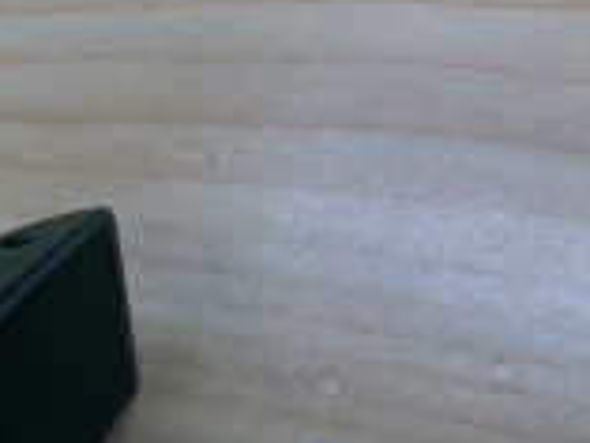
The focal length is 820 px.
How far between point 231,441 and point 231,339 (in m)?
0.012

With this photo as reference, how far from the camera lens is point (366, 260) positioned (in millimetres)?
102

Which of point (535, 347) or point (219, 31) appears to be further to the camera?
point (219, 31)

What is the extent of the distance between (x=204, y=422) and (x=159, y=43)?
5.5 centimetres

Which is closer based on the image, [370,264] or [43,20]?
[370,264]

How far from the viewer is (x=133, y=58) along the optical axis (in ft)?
0.399

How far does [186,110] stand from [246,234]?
0.021 meters

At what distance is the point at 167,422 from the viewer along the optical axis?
0.098 m

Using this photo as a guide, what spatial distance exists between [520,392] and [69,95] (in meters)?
0.073

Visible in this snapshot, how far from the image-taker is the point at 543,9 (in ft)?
0.373

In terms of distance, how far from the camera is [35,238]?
81mm

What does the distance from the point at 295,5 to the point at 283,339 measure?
0.050 metres

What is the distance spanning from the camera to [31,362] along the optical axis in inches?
2.88

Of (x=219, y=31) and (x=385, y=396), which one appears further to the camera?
(x=219, y=31)

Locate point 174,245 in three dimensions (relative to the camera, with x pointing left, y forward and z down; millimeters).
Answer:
(14, 108, 3)

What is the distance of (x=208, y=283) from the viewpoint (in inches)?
4.13

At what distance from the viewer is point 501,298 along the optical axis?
9.7cm

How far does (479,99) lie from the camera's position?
0.109 metres

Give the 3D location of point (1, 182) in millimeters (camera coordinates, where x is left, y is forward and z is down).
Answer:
(37, 116, -5)

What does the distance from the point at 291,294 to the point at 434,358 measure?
1.9 cm

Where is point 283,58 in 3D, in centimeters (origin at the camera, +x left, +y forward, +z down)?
(0.1, 11.8, -2.3)
